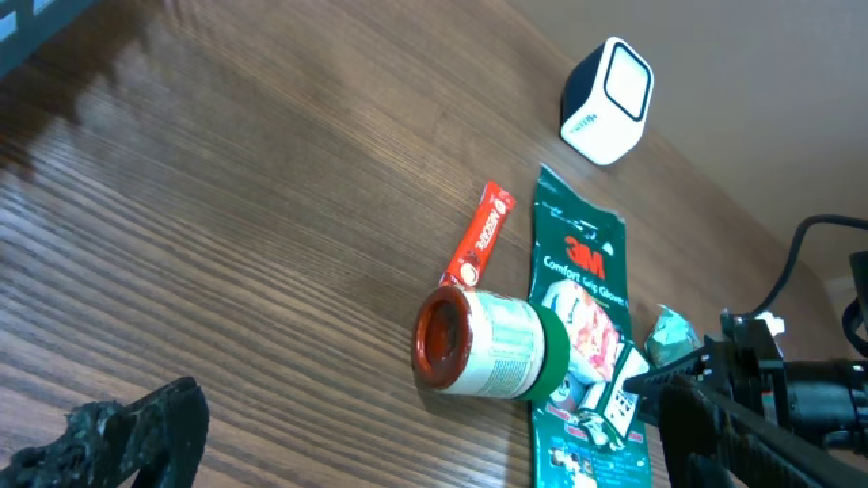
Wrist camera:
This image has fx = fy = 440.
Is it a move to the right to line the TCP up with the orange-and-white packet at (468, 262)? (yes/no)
yes

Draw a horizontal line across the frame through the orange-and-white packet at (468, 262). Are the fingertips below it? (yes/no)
yes

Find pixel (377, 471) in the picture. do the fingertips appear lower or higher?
higher

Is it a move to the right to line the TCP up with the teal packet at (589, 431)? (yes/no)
yes

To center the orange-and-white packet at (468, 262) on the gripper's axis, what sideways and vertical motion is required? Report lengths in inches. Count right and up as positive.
1.0, -3.6

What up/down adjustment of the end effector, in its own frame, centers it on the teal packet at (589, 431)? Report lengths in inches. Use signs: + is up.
-8.3

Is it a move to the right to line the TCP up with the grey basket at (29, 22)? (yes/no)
no

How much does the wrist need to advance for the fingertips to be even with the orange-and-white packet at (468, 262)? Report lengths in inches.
9.1

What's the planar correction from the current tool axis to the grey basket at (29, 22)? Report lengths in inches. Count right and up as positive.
-8.1, 3.0

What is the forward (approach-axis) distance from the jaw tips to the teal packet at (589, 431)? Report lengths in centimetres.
17.5

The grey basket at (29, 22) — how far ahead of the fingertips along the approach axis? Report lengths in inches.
6.9

